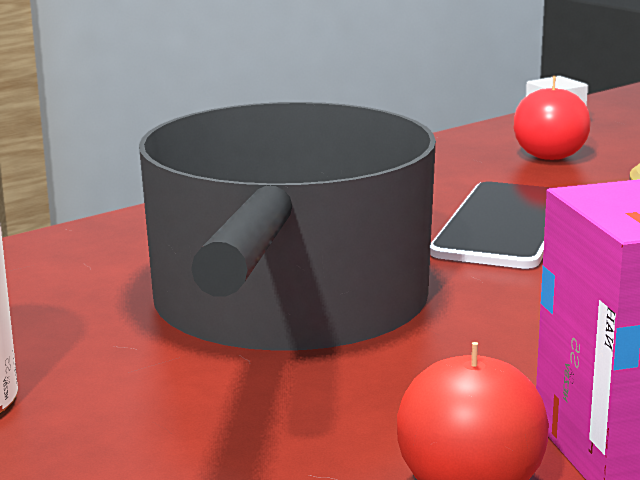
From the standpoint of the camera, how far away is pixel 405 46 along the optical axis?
3.143m

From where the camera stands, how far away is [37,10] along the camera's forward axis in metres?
2.888

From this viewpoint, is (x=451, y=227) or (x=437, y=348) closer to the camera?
(x=437, y=348)

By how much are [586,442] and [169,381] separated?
0.219 meters

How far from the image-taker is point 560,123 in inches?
38.49

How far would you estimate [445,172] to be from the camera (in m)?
0.983

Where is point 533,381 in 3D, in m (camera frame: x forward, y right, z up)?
(0.652, 0.109, -0.072)

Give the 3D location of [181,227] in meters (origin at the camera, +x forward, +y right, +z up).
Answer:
(0.686, -0.075, 0.007)

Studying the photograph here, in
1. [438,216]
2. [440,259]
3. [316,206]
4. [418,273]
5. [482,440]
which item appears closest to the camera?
[482,440]

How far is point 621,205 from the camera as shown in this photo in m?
0.547

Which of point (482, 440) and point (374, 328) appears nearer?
point (482, 440)

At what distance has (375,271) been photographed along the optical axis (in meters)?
0.689

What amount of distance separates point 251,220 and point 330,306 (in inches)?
5.72

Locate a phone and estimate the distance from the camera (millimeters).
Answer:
(496, 227), 843 millimeters

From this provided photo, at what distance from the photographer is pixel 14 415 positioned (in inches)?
24.61

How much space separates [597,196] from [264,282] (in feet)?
0.641

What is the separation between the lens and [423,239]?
0.719m

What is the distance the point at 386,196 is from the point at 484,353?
100 millimetres
